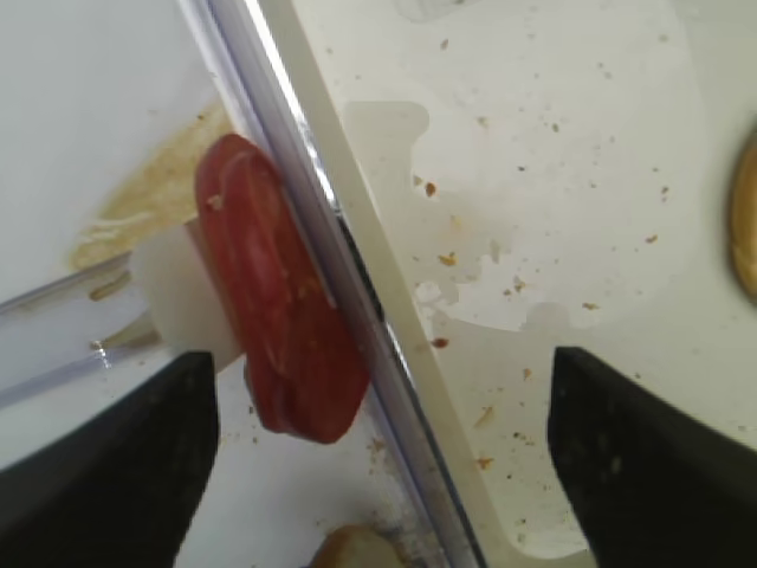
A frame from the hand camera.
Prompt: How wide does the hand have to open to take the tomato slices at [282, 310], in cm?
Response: 2.6 centimetres

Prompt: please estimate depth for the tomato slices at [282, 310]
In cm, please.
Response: 14.7 centimetres

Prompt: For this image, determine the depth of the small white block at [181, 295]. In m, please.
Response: 0.147 metres

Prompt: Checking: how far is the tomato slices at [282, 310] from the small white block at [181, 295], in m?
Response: 0.026 metres

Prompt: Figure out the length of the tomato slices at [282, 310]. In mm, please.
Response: 91 millimetres

